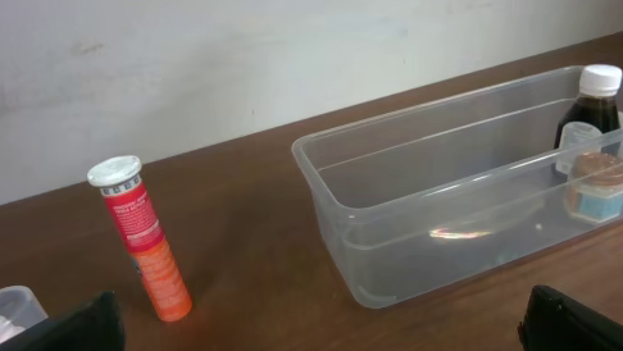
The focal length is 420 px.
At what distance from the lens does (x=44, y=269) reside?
1.433 feet

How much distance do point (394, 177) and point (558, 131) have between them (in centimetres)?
17.4

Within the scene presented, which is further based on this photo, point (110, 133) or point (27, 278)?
point (110, 133)

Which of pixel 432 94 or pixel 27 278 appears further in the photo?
pixel 432 94

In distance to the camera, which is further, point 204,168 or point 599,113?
point 204,168

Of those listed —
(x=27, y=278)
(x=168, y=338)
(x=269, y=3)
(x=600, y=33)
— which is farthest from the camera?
(x=600, y=33)

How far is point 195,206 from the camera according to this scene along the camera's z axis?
0.495 meters

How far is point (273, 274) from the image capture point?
0.371 m

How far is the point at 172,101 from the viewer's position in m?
0.605

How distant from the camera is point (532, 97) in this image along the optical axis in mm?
409

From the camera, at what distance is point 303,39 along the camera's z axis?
0.628 meters

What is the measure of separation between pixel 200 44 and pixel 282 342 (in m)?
0.434

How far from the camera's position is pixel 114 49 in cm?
55.2

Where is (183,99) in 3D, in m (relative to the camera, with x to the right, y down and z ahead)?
(-0.185, -0.111, 0.609)

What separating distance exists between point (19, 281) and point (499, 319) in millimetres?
445

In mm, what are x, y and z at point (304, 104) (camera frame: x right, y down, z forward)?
(-11, -116, 674)

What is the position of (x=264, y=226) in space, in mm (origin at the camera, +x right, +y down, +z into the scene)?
(-48, 52, 438)

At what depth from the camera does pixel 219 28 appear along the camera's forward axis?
58.2 centimetres

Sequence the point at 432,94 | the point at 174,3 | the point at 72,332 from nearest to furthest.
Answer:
the point at 72,332 → the point at 174,3 → the point at 432,94

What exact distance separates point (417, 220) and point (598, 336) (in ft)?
0.690

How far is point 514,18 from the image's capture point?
743 mm

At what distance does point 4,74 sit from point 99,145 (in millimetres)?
138

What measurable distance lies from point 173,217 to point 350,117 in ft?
1.049
